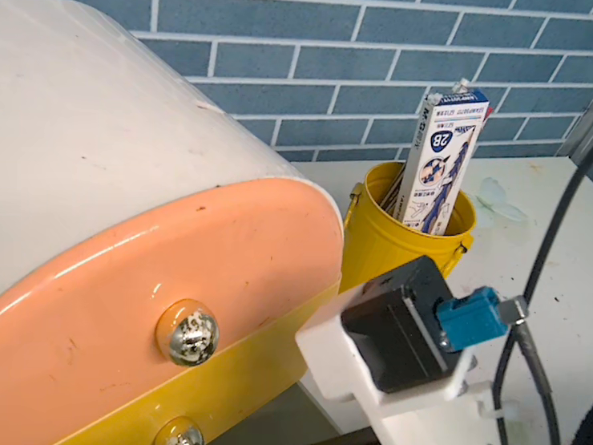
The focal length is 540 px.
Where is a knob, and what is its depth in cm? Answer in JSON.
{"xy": [184, 329], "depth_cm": 19.5}
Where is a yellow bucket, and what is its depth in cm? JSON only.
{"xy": [382, 242], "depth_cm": 45.1}
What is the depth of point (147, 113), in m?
0.210
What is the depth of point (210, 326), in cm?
19.9
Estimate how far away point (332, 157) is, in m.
0.706
